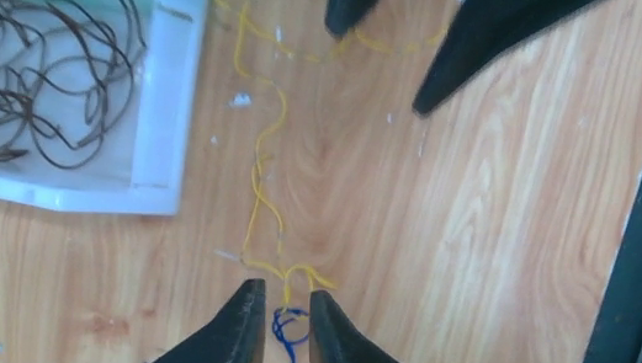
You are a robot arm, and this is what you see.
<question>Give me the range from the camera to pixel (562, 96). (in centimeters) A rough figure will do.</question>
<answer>approximately 30 cm</answer>
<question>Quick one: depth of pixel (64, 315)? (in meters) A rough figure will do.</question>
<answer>approximately 0.33 m</answer>
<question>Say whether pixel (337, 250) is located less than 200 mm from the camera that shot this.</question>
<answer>no</answer>
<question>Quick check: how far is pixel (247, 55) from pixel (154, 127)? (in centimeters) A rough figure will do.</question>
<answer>approximately 7 cm</answer>
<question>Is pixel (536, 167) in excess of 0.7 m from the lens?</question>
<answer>no</answer>
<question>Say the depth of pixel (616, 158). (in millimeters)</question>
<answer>approximately 299 mm</answer>
